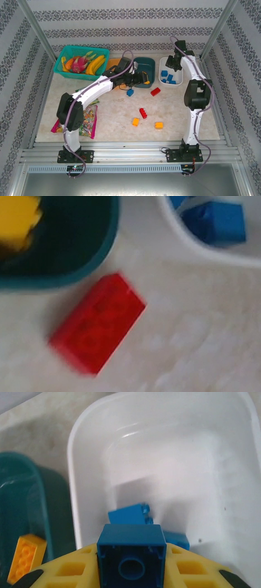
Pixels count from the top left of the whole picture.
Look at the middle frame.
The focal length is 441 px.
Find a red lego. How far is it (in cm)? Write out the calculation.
Pixel: (97, 322)
Edges: (67, 362), (131, 286)
Size in pixels = √((131 − 67)² + (362 − 286)²) = 99 px
True size ≈ 6.5 cm
Distance = focal length × true size ÷ size in pixels = 441 × 6.5 ÷ 99 = 29.0 cm
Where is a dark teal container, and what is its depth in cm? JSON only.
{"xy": [80, 248], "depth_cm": 24.2}
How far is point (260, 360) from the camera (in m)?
0.423
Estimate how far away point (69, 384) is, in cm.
28.5
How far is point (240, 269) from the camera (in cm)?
40.6
